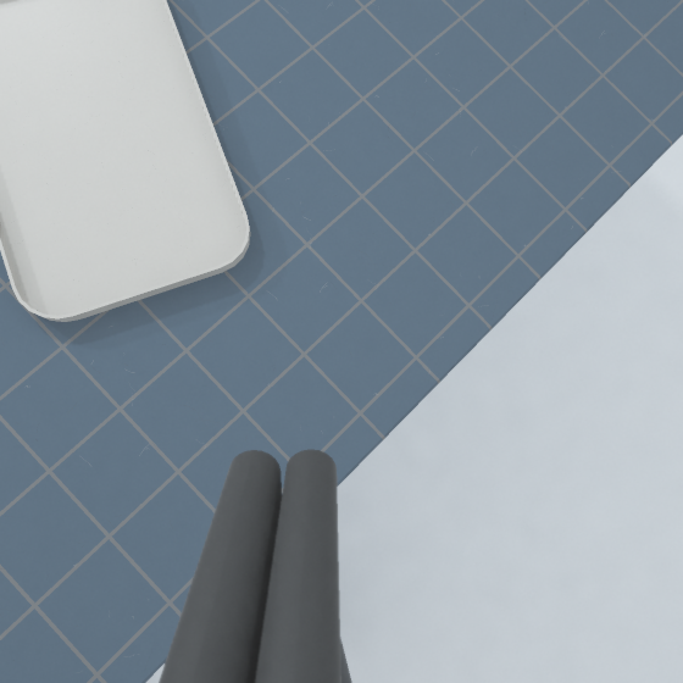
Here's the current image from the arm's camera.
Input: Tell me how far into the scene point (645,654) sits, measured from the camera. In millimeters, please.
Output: roughly 1173 millimeters
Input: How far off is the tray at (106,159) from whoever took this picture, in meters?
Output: roughly 0.333 meters
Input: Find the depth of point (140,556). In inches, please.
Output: roughly 11.8 inches
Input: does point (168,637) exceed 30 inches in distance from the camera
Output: no
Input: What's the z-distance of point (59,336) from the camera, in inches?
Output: roughly 12.4 inches
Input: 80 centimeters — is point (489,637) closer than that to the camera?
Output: no
